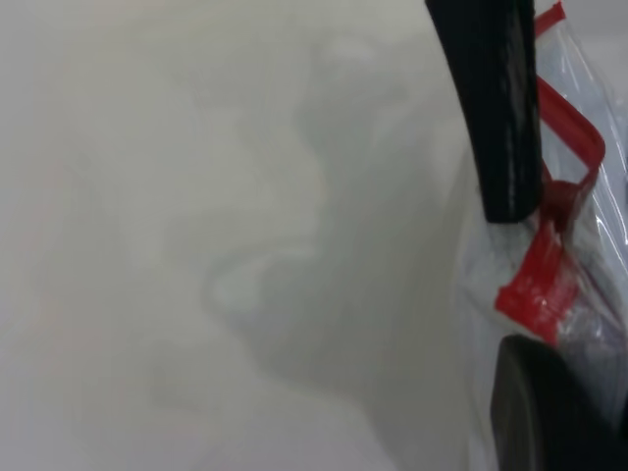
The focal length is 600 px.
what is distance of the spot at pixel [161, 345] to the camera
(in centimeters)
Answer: around 31.0 cm
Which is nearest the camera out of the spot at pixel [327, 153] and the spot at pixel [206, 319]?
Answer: the spot at pixel [206, 319]
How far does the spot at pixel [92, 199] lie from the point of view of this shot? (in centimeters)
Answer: around 36.1 cm
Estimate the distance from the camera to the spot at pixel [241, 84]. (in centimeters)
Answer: around 41.2 cm
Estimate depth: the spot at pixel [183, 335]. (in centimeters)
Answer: around 31.2 cm
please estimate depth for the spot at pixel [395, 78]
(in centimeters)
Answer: around 41.0 cm
